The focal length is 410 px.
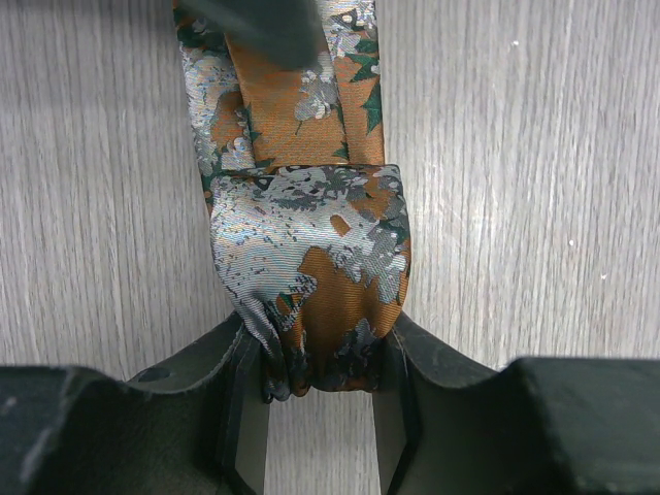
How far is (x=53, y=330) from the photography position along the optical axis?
0.16 meters

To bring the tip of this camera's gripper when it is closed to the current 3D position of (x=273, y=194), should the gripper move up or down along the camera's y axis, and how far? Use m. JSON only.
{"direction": "up", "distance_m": 0.033}

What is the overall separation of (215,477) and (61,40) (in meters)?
0.16

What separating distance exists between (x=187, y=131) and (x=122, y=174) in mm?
30

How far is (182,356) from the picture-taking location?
0.09 meters

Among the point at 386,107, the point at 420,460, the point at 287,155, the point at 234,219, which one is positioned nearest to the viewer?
the point at 420,460

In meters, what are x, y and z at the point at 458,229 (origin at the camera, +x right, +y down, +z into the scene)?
(0.048, -0.008, 0.151)

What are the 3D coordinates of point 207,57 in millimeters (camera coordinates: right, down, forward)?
(-41, -64, 133)

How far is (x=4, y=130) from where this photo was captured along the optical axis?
0.15 meters

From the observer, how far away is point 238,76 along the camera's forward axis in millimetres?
127

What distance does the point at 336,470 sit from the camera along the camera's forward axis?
16.5cm

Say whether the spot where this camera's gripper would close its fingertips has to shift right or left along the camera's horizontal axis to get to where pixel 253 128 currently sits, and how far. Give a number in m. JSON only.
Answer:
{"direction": "left", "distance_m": 0.021}

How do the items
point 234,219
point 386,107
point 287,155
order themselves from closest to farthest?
1. point 234,219
2. point 287,155
3. point 386,107

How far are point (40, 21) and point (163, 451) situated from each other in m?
0.16

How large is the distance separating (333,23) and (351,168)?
0.171 feet

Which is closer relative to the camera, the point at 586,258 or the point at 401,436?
the point at 401,436

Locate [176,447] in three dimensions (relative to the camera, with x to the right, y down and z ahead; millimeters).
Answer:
(-21, 27, 55)

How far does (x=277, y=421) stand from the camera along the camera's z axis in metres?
0.16

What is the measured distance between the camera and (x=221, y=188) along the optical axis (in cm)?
10.5

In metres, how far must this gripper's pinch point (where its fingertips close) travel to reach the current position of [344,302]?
0.05

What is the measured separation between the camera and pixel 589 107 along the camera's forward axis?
0.476 feet

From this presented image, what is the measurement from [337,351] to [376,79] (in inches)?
3.42

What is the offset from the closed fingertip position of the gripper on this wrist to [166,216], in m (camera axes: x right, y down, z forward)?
(-0.059, -0.031, 0.003)

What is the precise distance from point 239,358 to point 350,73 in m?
0.10

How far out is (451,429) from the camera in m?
0.05

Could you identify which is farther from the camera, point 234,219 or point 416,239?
point 416,239

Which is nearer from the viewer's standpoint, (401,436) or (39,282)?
(401,436)
